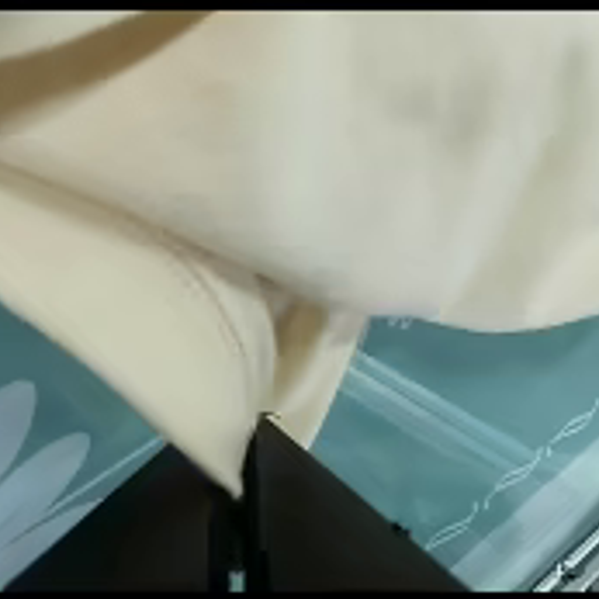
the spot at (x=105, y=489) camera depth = 181 millimetres
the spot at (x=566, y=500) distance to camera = 337 millimetres
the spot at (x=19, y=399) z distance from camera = 158 millimetres
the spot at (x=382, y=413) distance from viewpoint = 238 millimetres
